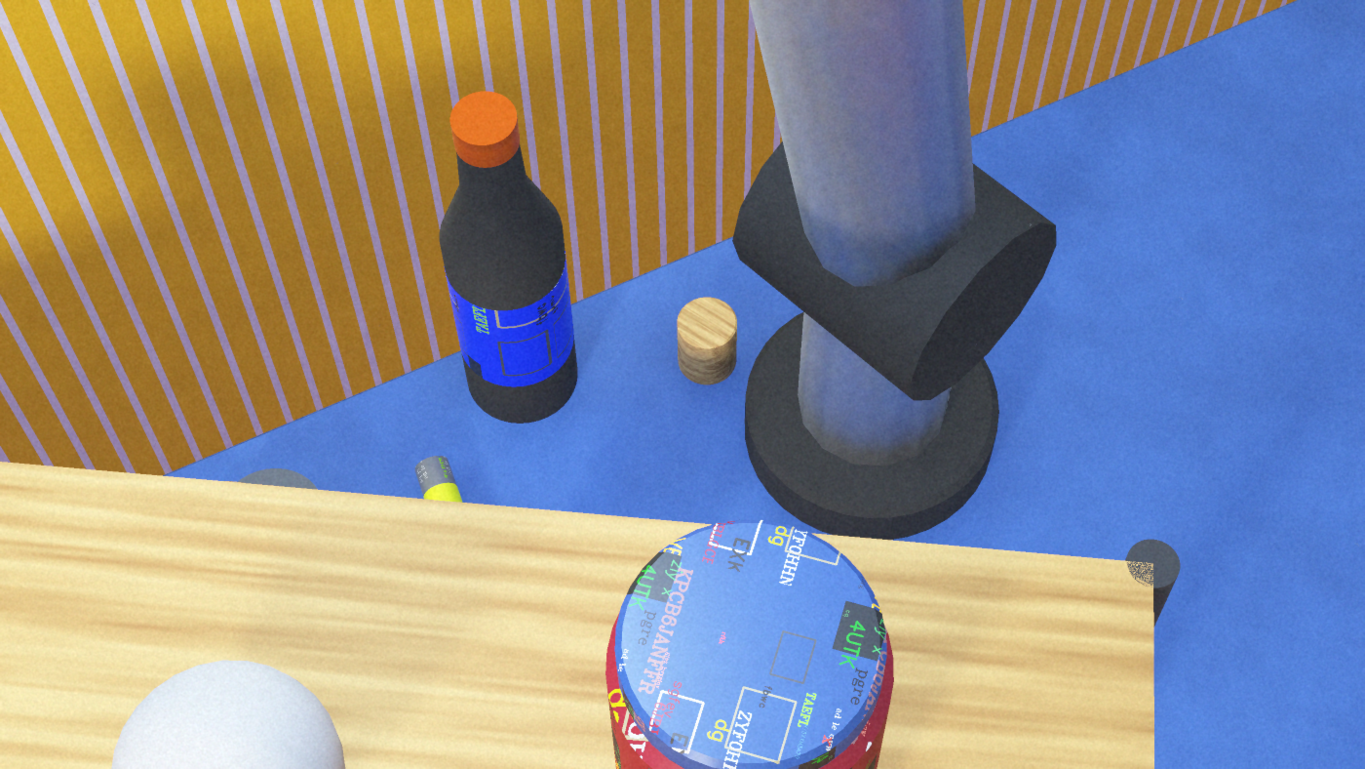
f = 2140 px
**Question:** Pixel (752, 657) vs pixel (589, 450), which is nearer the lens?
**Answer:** pixel (752, 657)

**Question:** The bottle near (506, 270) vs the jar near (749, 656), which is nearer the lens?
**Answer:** jar

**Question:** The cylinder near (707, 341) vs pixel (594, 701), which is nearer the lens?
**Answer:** pixel (594, 701)

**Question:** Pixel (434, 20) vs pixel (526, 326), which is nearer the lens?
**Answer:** pixel (526, 326)

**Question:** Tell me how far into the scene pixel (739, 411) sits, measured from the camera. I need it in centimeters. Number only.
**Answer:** 114.7

